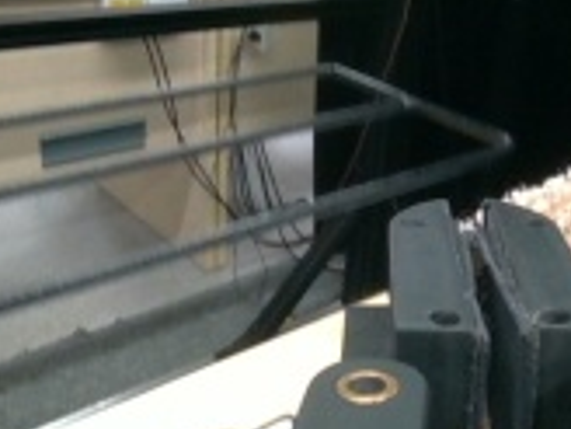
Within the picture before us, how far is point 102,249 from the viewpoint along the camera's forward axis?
1.879 metres

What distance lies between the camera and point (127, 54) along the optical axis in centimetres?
148.6

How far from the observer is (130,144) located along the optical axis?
5.152ft

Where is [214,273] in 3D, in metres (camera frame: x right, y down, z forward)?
(-0.161, 0.139, 1.811)

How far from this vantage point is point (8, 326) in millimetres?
1592

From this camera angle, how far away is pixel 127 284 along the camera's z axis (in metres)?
1.751

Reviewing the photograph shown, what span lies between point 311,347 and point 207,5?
0.715 metres

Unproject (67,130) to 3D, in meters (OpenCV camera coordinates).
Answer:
(-0.400, -0.156, 1.474)

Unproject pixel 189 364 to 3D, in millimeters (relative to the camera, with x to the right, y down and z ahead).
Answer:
(-182, 293, 1510)

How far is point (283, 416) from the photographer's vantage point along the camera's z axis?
522mm

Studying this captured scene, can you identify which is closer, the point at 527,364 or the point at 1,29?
the point at 527,364

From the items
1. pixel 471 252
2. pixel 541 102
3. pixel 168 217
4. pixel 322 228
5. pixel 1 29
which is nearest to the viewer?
pixel 471 252

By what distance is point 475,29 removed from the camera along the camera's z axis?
1448mm

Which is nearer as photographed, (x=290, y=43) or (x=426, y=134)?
(x=426, y=134)

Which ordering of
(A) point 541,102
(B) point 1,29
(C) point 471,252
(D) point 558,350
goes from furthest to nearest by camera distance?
(A) point 541,102 → (B) point 1,29 → (C) point 471,252 → (D) point 558,350

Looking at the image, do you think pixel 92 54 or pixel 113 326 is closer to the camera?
pixel 92 54

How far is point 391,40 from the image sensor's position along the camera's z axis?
54.74 inches

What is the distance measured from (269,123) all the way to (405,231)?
1.661m

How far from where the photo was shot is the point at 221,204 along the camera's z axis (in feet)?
5.644

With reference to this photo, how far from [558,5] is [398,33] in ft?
0.977

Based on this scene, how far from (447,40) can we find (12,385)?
3.395 feet

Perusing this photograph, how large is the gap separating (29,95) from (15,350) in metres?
0.491

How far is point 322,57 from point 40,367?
79.1cm
